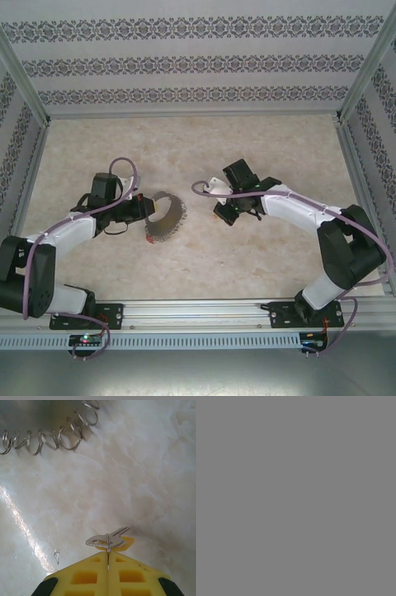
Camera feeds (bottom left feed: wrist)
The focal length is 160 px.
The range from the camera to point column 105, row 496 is 16.0 cm.
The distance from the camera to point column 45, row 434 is 16.9 cm.
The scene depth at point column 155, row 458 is 15.9 cm.
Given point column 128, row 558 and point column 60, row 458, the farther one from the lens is point column 60, row 458.
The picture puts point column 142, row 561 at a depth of 15.2 cm.
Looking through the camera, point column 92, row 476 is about 16.2 cm away.
